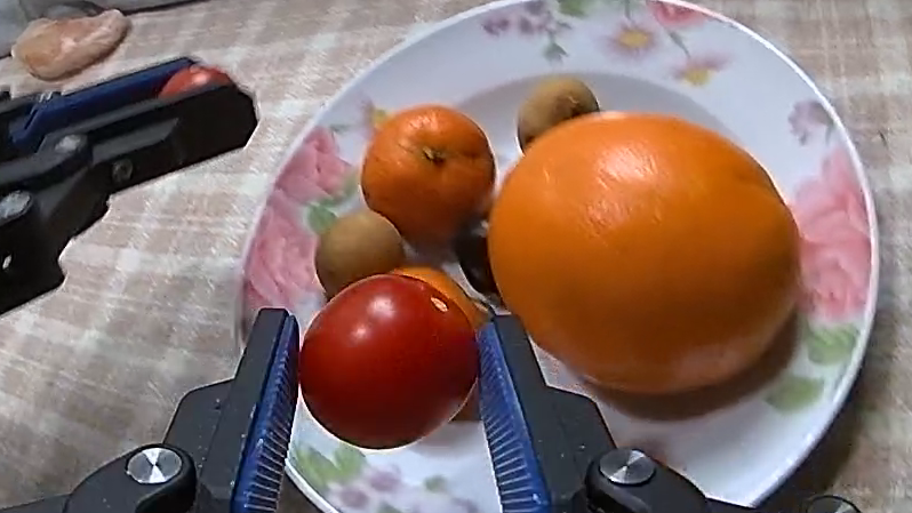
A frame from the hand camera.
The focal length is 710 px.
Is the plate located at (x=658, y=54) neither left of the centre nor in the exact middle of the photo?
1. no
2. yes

2

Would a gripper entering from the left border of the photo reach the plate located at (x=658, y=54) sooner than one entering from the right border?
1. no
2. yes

1

